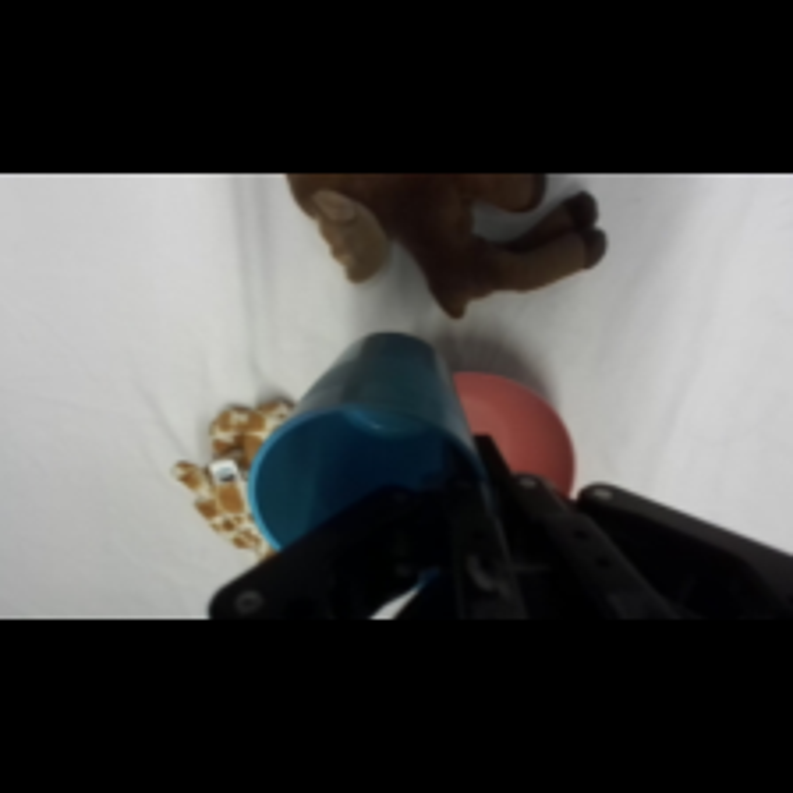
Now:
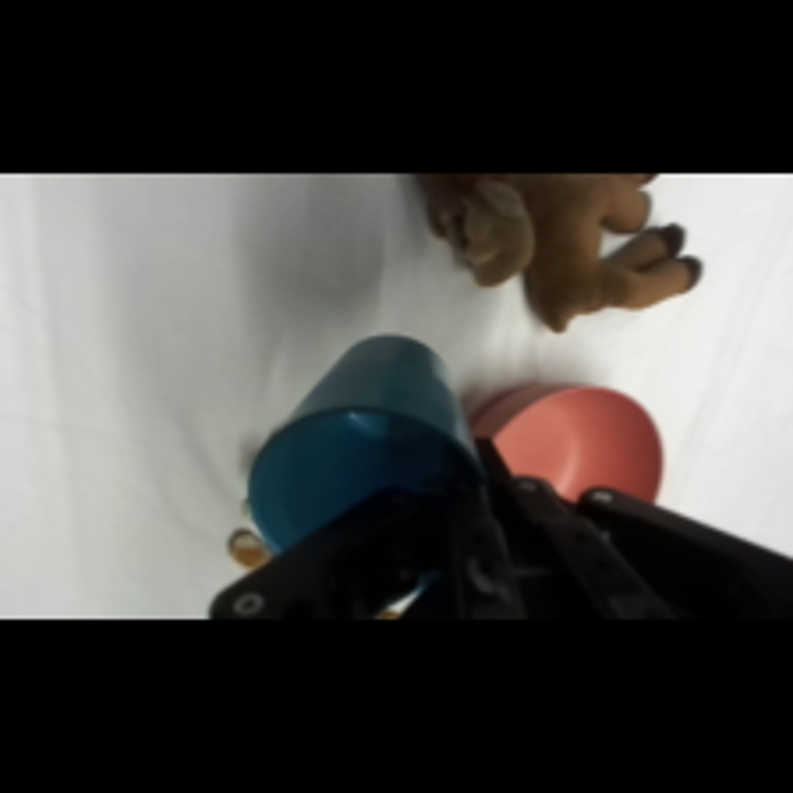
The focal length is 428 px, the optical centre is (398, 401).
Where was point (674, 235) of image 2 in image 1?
[583, 207]
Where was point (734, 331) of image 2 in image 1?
[721, 303]
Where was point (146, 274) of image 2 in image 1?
[114, 292]
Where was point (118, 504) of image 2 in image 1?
[123, 461]
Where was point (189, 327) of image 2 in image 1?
[148, 330]
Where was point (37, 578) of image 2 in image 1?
[84, 509]
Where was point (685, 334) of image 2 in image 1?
[644, 311]
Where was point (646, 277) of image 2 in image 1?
[529, 257]
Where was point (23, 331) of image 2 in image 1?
[48, 337]
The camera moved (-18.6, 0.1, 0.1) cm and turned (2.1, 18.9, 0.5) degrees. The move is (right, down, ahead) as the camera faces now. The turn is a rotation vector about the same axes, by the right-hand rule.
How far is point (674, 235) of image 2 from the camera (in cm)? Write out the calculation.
Same point in image 1: (583, 207)
Lens distortion: small
Without the rotation = (583, 207) rotated by (-2.1, -18.9, -0.5) degrees = (429, 239)
Parallax in x = 429 − 674 = -245 px
Pixels from centre = 429 − 398 = 31 px
Depth = (focal length × move right − pixels from centre × move ahead) ÷ parallax = (428 × (-18.6) − 31 × 0.1) ÷ (-245) = (-7960.8 − 3.1) ÷ (-245) = -7963.9 ÷ (-245) = 32.5 cm
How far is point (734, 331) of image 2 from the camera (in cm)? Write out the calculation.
Same point in image 1: (721, 303)
Lens distortion: small
Without the rotation = (721, 303) rotated by (-2.1, -18.9, -0.5) degrees = (536, 332)
Parallax in x = 536 − 734 = -198 px
Pixels from centre = 536 − 398 = 138 px
Depth = (focal length × move right − pixels from centre × move ahead) ÷ parallax = (428 × (-18.6) − 138 × 0.1) ÷ (-198) = (-7960.8 − 13.8) ÷ (-198) = -7974.6 ÷ (-198) = 40.3 cm
